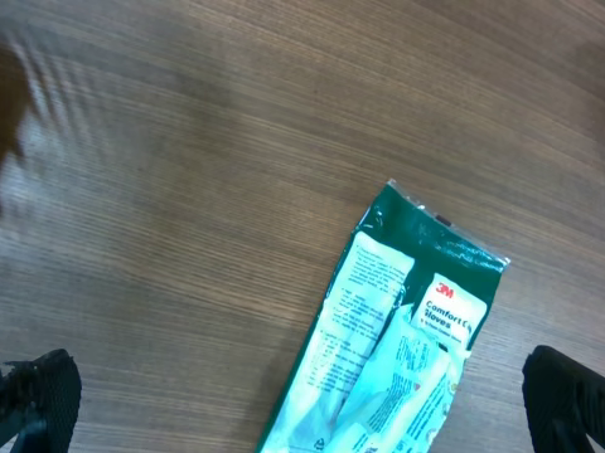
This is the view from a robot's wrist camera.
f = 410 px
the package at (364, 402) from gripper fingertips ... 0.212 m
